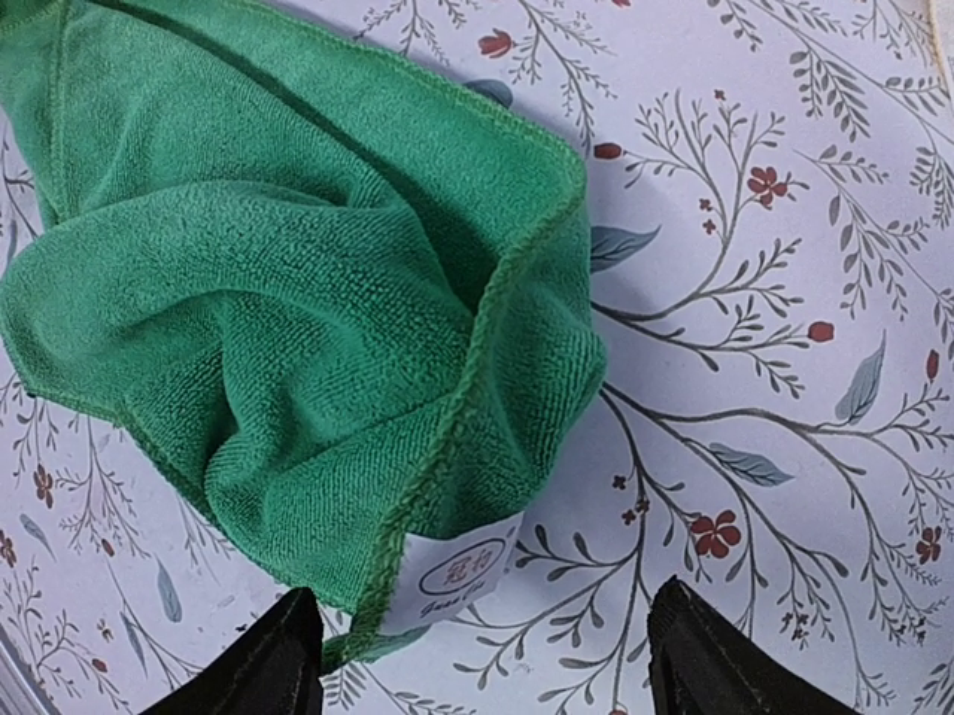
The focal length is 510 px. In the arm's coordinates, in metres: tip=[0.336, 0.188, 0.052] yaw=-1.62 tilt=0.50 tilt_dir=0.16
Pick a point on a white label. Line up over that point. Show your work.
White label: at (444, 574)
Spot straight below the gripper: (491, 592)
Gap right in the picture ≈ -0.007 m
Gap up in the picture ≈ 0.010 m
Picture right, in the arm's axes = (cos(yaw), sin(yaw)) = (cos(-1.62), sin(-1.62)) = (-0.049, -0.999)
Picture up, in the arm's axes = (-sin(yaw), cos(yaw)) = (0.999, -0.049)
Move = gap right × picture right + gap up × picture up = -0.007 × (-0.049, -0.999) + 0.010 × (0.999, -0.049) = (0.010, 0.007) m
Target = tip + move = (0.336, 0.188) + (0.010, 0.007) = (0.346, 0.195) m
Distance to move = √(0.010² + 0.007²) = 0.012 m
Lined up before the move (within 0.02 m)? 0.012 < 0.02, so yes
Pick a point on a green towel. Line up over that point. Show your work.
Green towel: at (306, 271)
Spot straight below the gripper: (491, 592)
Gap right in the picture ≈ -0.038 m
Gap up in the picture ≈ 0.071 m
Picture right, in the arm's axes = (cos(yaw), sin(yaw)) = (cos(-1.62), sin(-1.62)) = (-0.049, -0.999)
Picture up, in the arm's axes = (-sin(yaw), cos(yaw)) = (0.999, -0.049)
Move = gap right × picture right + gap up × picture up = -0.038 × (-0.049, -0.999) + 0.071 × (0.999, -0.049) = (0.073, 0.034) m
Target = tip + move = (0.336, 0.188) + (0.073, 0.034) = (0.409, 0.222) m
Distance to move = √(0.073² + 0.034²) = 0.081 m
Lined up before the move (within 0.02 m)? 0.081 ≥ 0.02, so no
